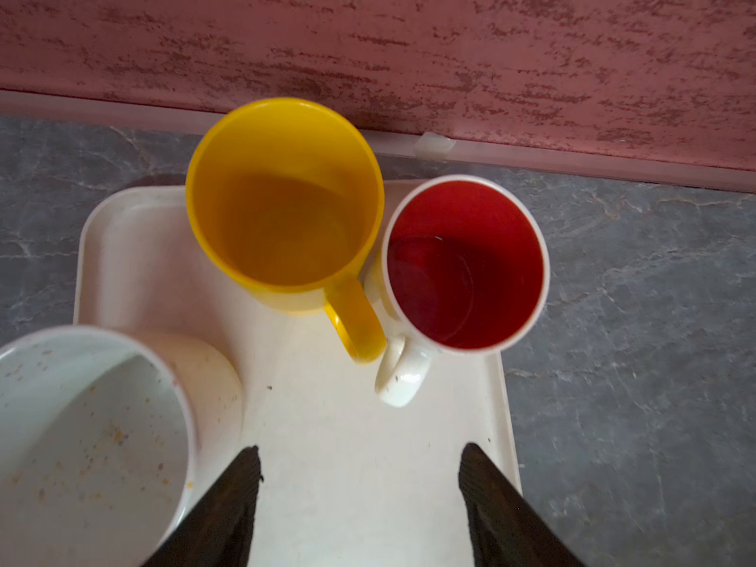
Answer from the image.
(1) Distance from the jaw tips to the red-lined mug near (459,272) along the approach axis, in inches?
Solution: 5.7 in
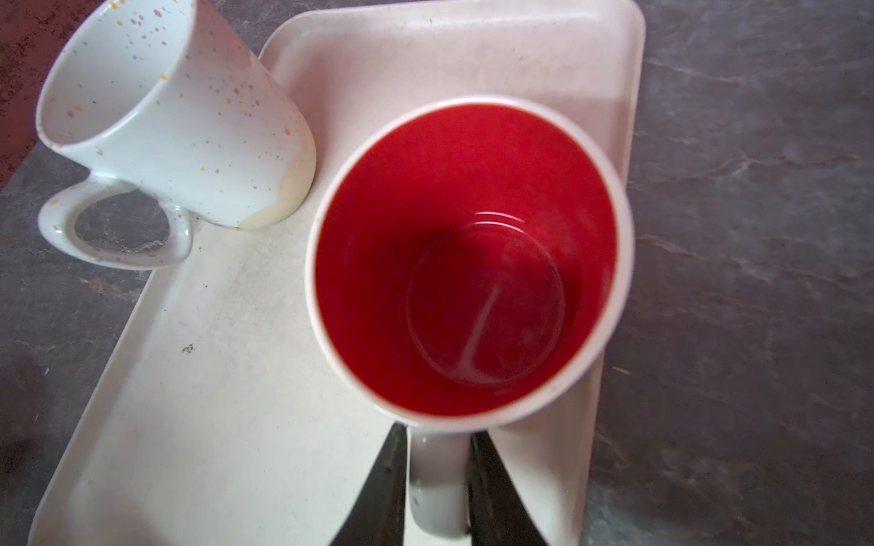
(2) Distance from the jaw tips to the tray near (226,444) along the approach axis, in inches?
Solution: 1.9 in
